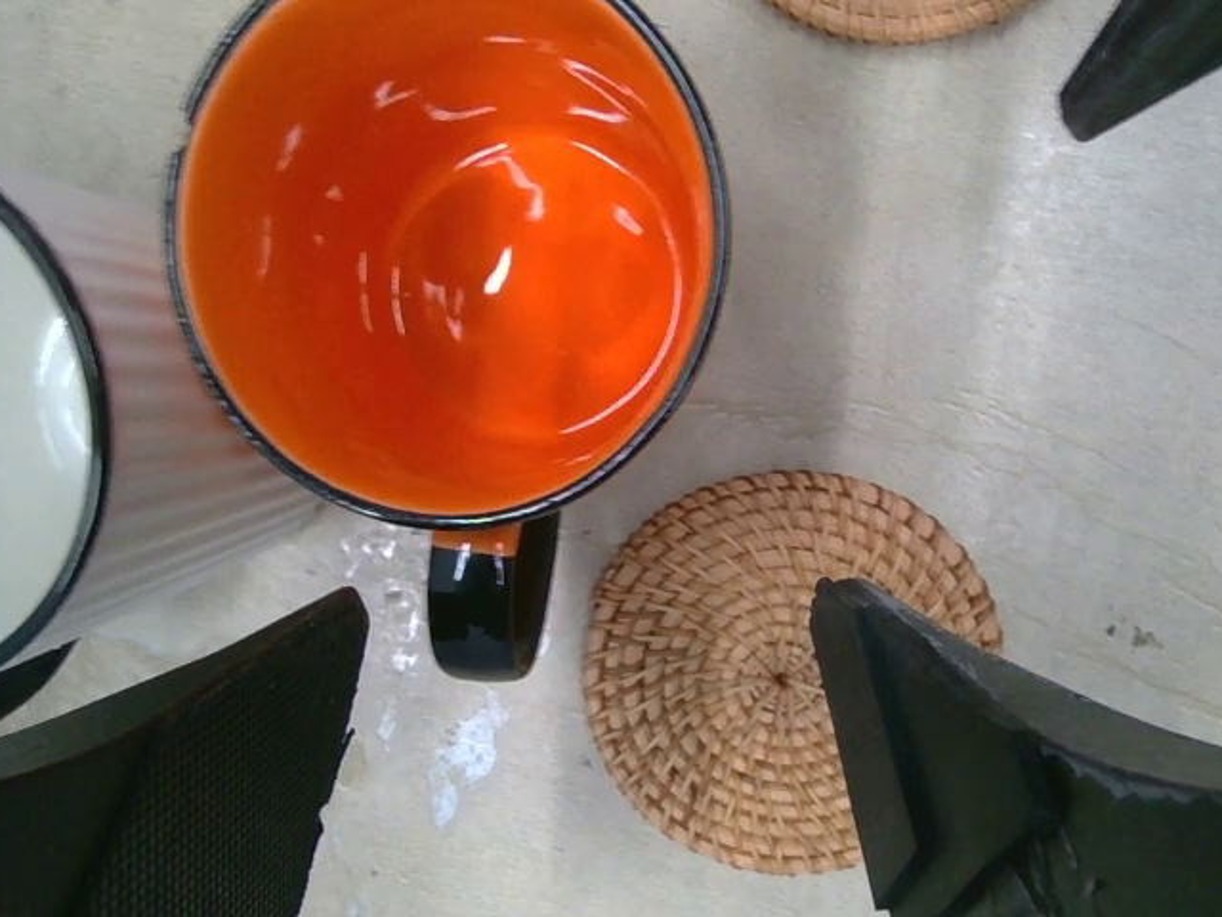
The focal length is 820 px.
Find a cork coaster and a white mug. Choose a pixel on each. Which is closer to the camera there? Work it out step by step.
Cork coaster: at (703, 692), depth ≈ 21.0 cm
White mug: at (46, 476), depth ≈ 12.3 cm
Depths: 12.3 < 21.0
Closer to the camera: white mug
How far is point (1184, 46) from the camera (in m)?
0.100
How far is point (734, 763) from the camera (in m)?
0.212
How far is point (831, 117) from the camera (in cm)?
19.8
